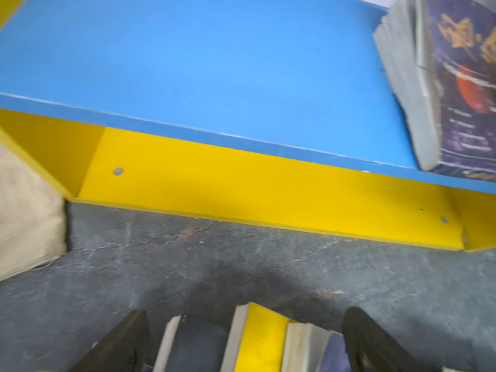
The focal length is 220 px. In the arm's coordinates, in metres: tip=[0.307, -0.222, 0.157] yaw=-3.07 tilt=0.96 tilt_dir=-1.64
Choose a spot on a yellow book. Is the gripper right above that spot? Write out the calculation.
Yellow book: at (252, 360)
Spot straight below the gripper: (216, 322)
Gap right in the picture ≈ 0.027 m
Gap up in the picture ≈ -0.024 m
Picture right, in the arm's axes = (cos(yaw), sin(yaw)) = (cos(-3.07), sin(-3.07)) = (-0.997, -0.072)
Picture up, in the arm's axes = (-sin(yaw), cos(yaw)) = (0.072, -0.997)
Move = gap right * picture right + gap up * picture up = 0.027 * (-0.997, -0.072) + (-0.024) * (0.072, -0.997) = (-0.029, 0.022) m
New position = tip + move = (0.307, -0.222) + (-0.029, 0.022) = (0.278, -0.200) m
Length of the move = sqrt((-0.029)^2 + 0.022^2) = 0.036 m
Lined up (within 0.02 m)? 0.036 >= 0.02, so no
